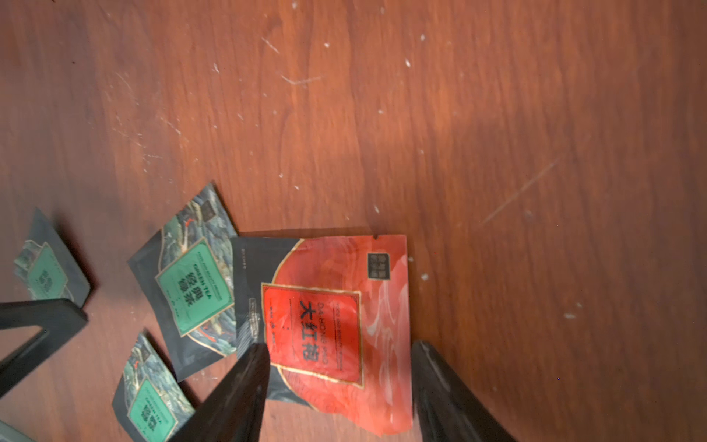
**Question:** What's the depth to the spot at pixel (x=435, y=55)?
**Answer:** 8.6cm

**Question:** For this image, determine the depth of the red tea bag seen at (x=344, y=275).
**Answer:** 10.3cm

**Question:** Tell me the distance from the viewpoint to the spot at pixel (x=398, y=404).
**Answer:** 10.1cm

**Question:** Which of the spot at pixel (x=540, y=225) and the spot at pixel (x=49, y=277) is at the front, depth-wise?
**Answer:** the spot at pixel (x=540, y=225)

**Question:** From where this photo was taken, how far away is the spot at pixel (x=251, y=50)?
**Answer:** 11.3cm

